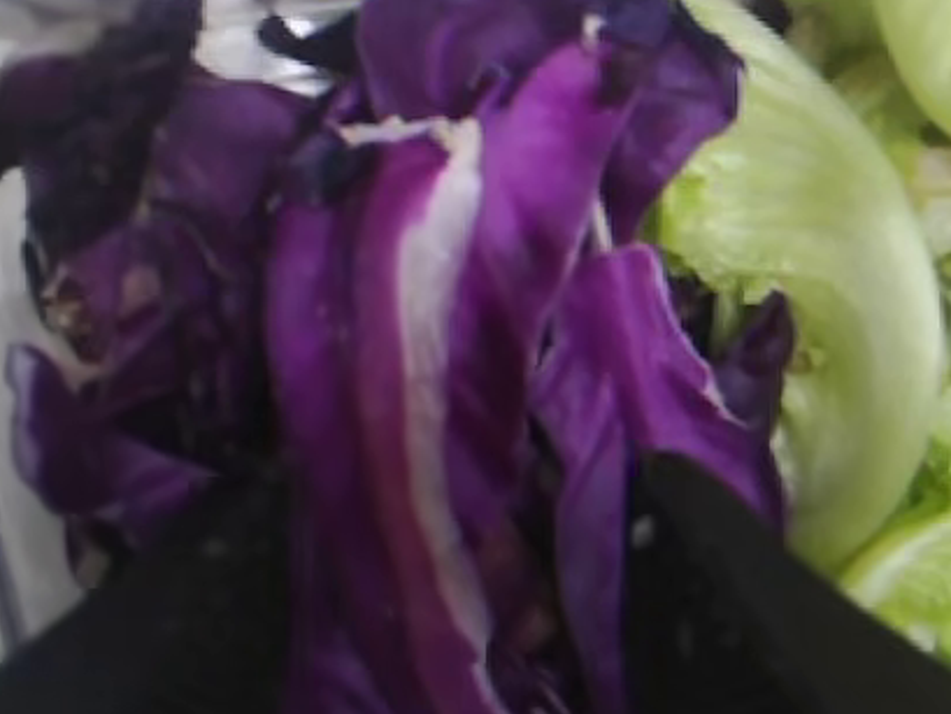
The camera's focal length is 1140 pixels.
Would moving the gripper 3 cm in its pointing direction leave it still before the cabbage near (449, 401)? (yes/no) no
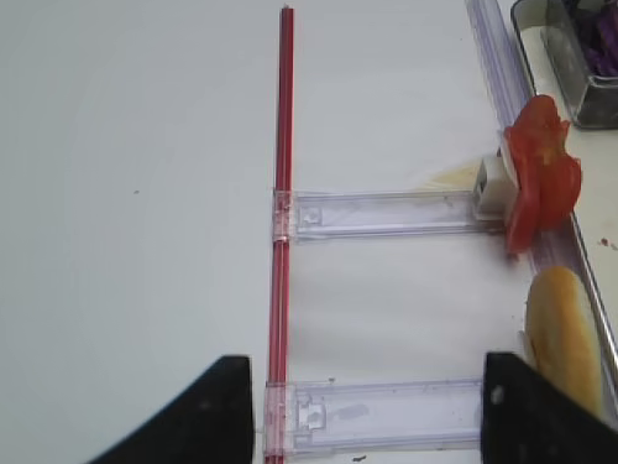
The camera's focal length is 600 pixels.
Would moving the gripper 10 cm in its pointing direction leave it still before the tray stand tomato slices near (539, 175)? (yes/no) yes
